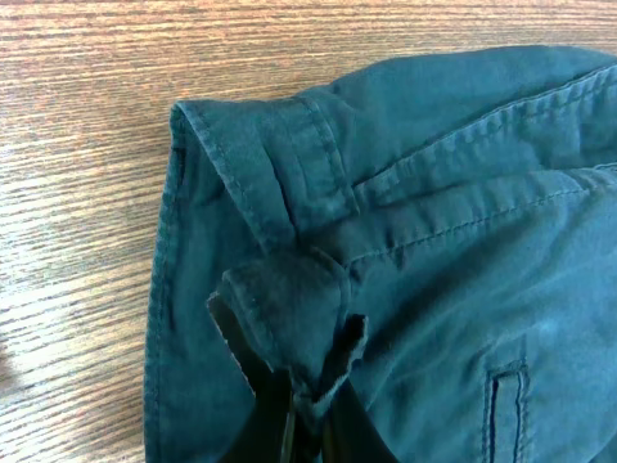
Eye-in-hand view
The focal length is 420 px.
How far back from the lens is the shorts @ <480, 232>? Use centimetres.
=> 12.5 centimetres or so.
Checking: how far is the spot at <39, 126> from my camera right now? Use centimetres.
=> Its depth is about 10.2 centimetres.
What is the true 3D distance from the spot at <55, 358> to the shorts @ <480, 232>? Use centimetres.
=> approx 11.9 centimetres
The spot at <337, 148> is how far from the camera? Use centimetres.
=> That's 11.0 centimetres.
If you measured from the camera, would the spot at <270, 88> or the spot at <55, 358> be closer?
=> The spot at <55, 358> is closest.
How much distance separates the camera from the spot at <510, 31>? Use centimetres.
=> Approximately 16.1 centimetres.
